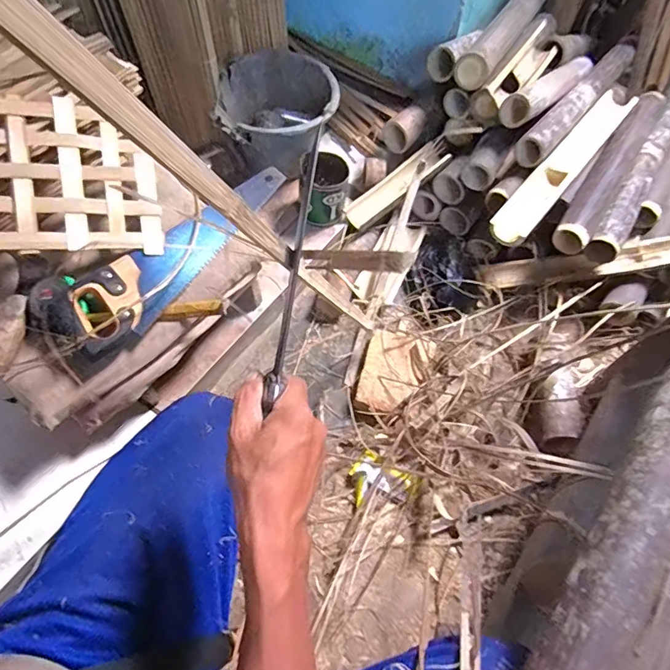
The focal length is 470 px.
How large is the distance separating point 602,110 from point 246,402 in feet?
3.25

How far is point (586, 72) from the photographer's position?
1.01 metres

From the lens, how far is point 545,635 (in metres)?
0.41

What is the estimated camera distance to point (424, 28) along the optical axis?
1032 millimetres

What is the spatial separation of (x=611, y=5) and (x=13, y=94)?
1628 mm

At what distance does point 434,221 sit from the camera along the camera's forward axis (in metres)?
1.03

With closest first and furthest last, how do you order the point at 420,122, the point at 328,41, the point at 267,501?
the point at 267,501
the point at 420,122
the point at 328,41

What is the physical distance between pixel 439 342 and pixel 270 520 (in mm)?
620

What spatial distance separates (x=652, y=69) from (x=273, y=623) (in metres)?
1.50

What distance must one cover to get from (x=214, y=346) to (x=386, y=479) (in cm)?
37.9

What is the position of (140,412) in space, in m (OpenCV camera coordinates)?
(-0.321, 0.127, 0.768)

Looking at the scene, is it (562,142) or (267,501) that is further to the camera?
(562,142)

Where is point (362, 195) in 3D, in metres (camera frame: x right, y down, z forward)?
(0.059, -0.294, 0.981)

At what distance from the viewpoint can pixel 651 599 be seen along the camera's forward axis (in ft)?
1.37

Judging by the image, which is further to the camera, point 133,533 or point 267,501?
point 133,533

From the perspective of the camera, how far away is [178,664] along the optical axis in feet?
1.48

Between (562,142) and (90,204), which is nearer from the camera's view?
(90,204)

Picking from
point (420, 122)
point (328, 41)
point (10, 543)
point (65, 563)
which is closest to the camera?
point (65, 563)

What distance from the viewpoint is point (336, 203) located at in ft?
3.07

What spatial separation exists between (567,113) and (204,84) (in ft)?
2.36

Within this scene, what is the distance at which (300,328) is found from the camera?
0.93 m

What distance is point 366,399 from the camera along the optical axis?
812 mm

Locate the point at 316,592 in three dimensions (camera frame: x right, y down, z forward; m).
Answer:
(-0.028, 0.383, 0.693)
